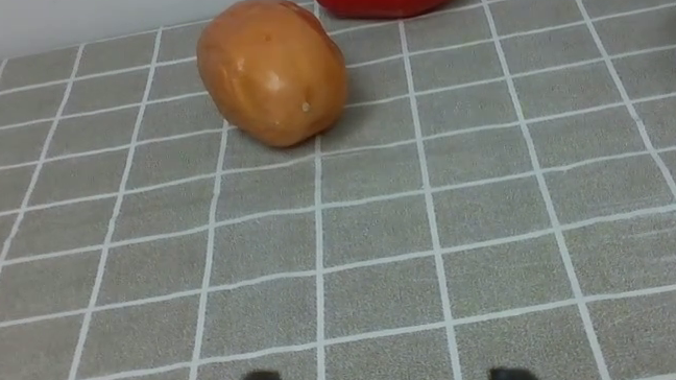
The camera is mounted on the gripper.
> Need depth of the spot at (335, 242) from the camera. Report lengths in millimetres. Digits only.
368
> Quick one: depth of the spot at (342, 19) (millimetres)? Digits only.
507
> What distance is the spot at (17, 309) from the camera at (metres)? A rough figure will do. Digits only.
0.38
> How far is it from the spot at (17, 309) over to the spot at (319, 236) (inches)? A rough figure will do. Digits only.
5
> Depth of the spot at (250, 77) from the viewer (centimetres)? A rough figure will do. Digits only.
39
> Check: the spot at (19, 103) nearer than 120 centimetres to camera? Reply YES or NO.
YES
